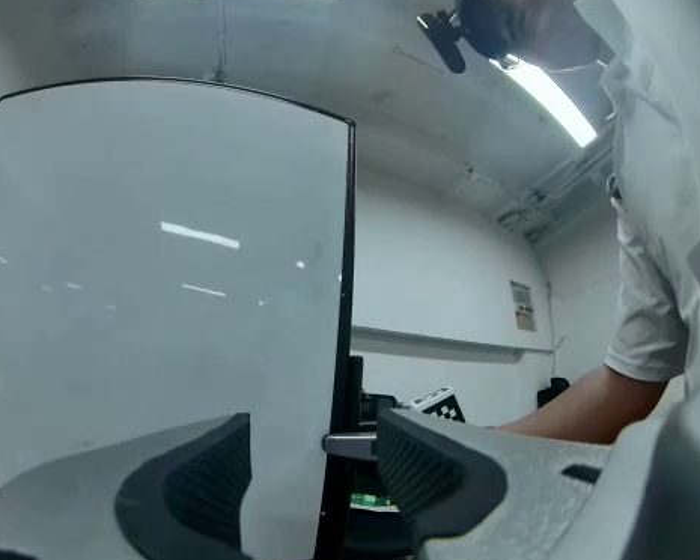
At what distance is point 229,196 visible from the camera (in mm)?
334

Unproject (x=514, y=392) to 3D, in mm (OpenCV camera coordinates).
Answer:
(1875, 1185, 2157)

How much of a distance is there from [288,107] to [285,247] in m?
0.402

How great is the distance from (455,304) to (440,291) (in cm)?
20.7

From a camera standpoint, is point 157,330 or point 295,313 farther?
point 295,313

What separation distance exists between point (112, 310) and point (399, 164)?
2694mm

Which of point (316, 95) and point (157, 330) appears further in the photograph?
point (316, 95)

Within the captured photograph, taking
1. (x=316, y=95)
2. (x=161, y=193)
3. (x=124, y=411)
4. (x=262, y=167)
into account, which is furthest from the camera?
(x=316, y=95)

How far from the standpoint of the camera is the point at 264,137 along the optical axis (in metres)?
0.417

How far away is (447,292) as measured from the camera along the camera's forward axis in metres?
2.163

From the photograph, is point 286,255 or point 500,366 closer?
point 286,255

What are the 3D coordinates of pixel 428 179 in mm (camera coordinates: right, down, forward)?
(917, -1154, 2555)

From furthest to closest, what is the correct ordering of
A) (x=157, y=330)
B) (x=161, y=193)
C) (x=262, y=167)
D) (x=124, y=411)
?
(x=262, y=167) > (x=161, y=193) > (x=157, y=330) > (x=124, y=411)

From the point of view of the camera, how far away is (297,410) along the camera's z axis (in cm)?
27.9

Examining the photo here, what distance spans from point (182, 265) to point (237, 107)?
0.412 meters

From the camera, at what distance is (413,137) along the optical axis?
2198 millimetres

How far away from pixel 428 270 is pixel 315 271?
198.3cm

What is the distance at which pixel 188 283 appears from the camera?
0.258 metres

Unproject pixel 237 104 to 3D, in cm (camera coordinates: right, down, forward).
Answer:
(-24.2, -41.7, 42.4)

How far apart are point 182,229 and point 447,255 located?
242.3 cm

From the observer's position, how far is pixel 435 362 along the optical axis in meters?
1.924

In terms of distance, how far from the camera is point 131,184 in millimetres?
264

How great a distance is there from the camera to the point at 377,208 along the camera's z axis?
224.9 cm
